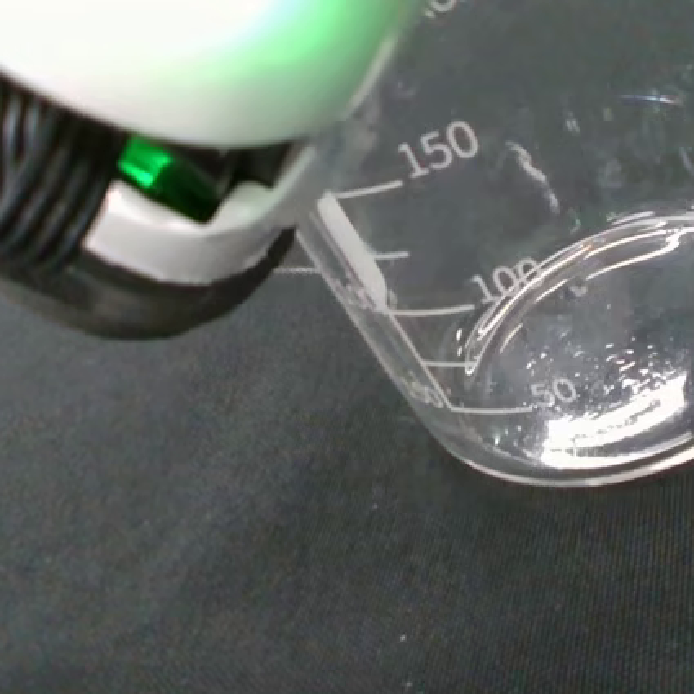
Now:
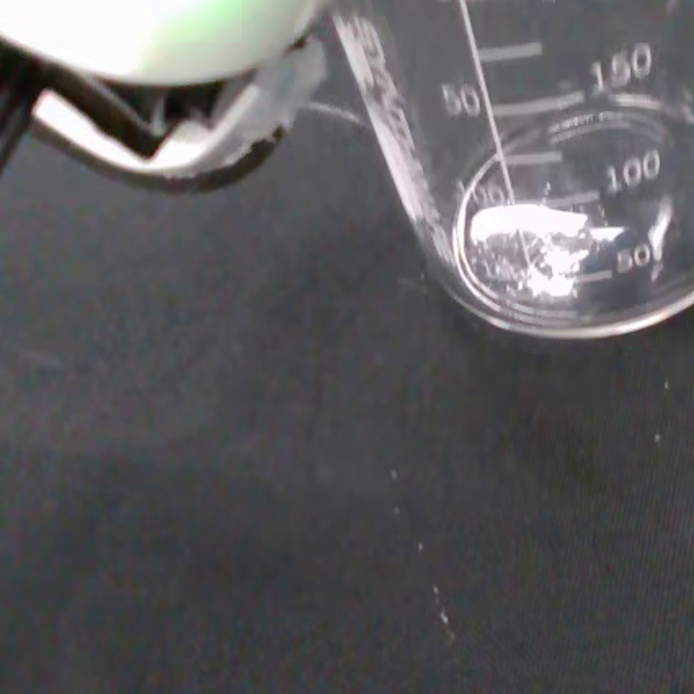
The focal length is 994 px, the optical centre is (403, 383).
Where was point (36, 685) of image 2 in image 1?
out of view
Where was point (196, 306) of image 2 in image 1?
[162, 481]
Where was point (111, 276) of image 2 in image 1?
[69, 466]
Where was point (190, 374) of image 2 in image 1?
[150, 556]
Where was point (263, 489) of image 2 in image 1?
[234, 678]
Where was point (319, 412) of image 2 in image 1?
[303, 577]
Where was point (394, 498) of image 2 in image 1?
[400, 668]
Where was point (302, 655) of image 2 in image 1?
out of view
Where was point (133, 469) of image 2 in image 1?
[74, 676]
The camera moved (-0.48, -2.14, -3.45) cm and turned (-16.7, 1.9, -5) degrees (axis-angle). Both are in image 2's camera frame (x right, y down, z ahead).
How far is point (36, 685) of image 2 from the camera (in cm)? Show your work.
Same point in image 1: out of view, so can't triangulate
Estimated depth ≈ 16.9 cm
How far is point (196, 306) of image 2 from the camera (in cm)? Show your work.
Same point in image 1: (162, 481)
Lens distortion: small
Without the rotation = (162, 481) rotated by (16.7, -1.9, 5) degrees = (127, 165)
Shift in y = 165 - 306 = -141 px
Pixels from centre = 165 - 383 = -218 px
Depth = (focal length · move down - pixels from centre · move ahead) / shift = (994 · (-2.14) - (-218) · (-3.45)) / (-141) = (-2127.16 - 752.1) / (-141) = -2879.26 / (-141) = 20.4 cm
